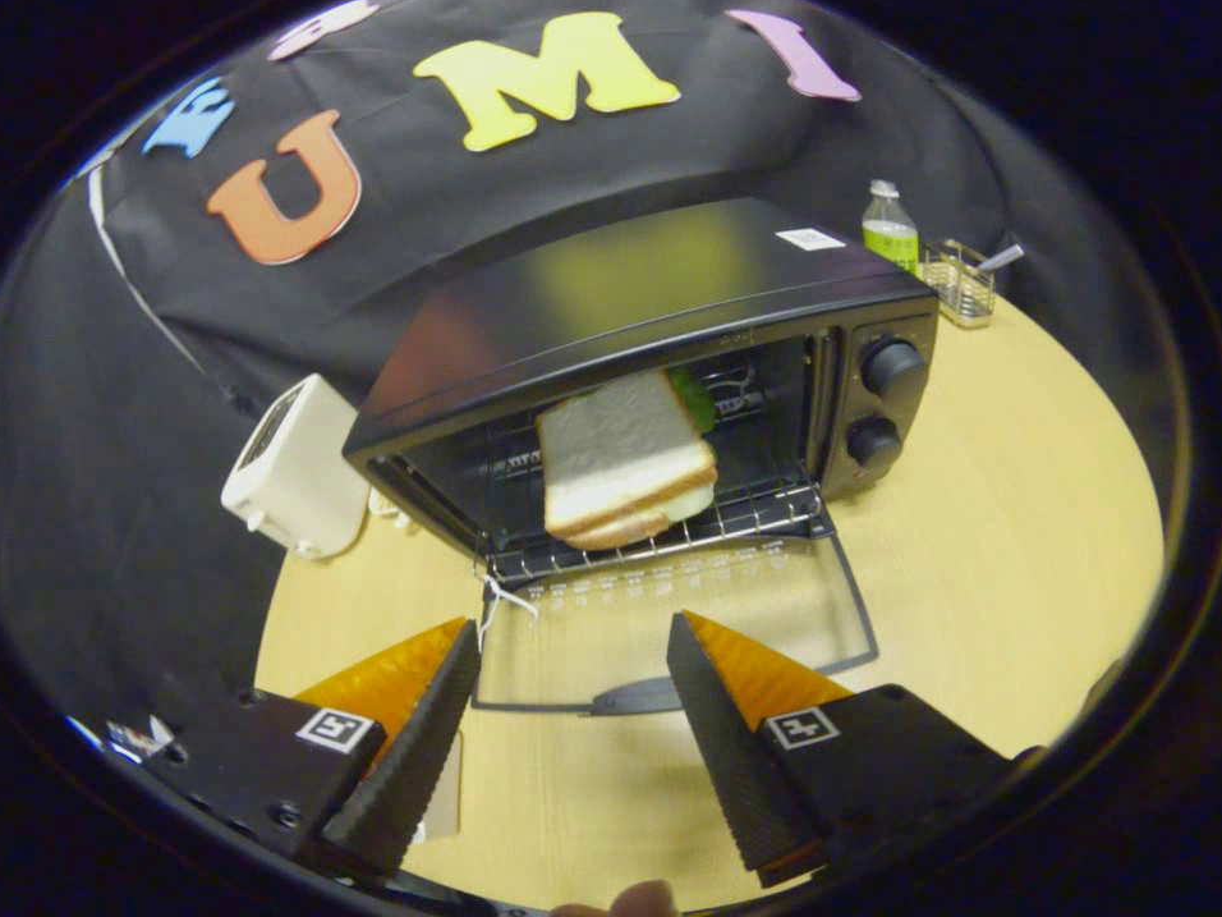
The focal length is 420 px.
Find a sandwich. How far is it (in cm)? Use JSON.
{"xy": [626, 463], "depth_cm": 22.5}
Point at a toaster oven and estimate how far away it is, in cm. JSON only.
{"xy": [643, 316], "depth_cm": 19.3}
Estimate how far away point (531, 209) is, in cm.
50.2
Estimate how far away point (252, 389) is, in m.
0.71
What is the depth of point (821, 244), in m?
0.19
